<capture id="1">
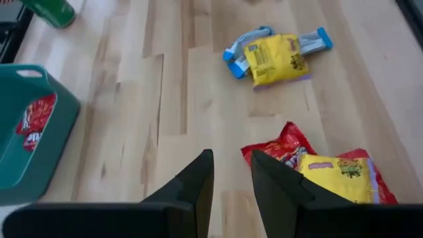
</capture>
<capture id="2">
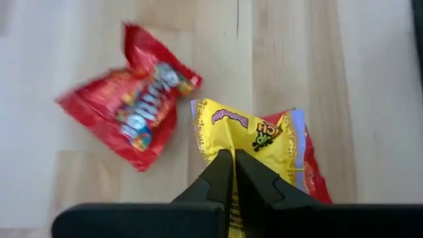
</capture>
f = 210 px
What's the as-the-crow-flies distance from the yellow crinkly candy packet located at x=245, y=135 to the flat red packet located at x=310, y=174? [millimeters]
69
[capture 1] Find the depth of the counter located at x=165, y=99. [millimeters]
335
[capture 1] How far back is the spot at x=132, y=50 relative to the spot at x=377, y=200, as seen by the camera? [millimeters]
189
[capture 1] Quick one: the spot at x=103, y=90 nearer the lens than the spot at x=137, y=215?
No.
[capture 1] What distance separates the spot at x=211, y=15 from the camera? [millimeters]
385
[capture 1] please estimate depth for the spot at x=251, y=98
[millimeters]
303
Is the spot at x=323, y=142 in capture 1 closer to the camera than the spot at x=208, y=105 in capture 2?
No.
